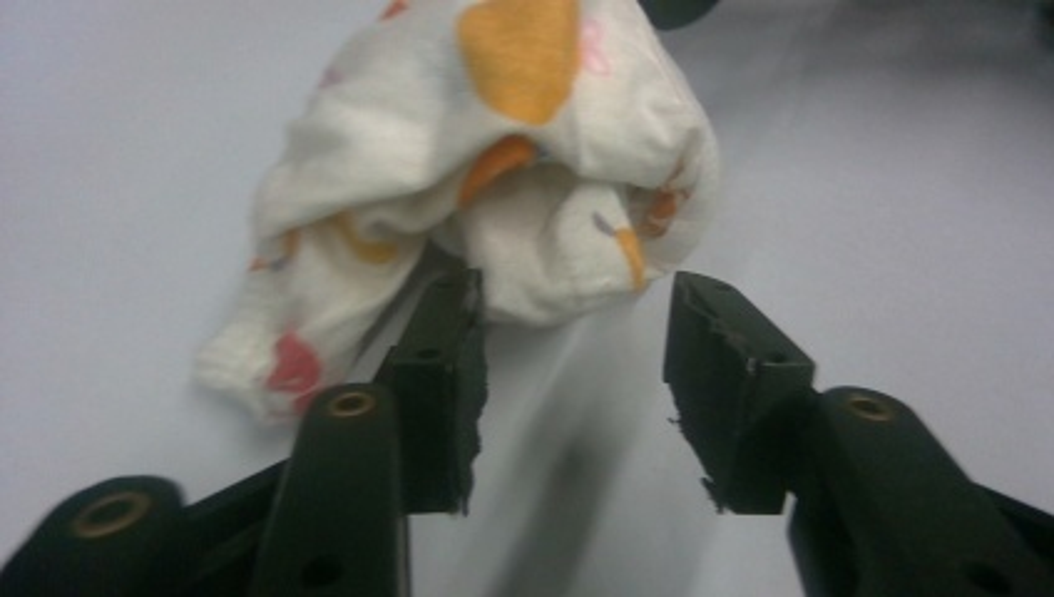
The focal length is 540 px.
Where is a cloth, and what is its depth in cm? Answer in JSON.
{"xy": [503, 135], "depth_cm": 8.8}
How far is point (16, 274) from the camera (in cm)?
14.1
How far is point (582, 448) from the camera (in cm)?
12.4
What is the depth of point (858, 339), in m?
0.14
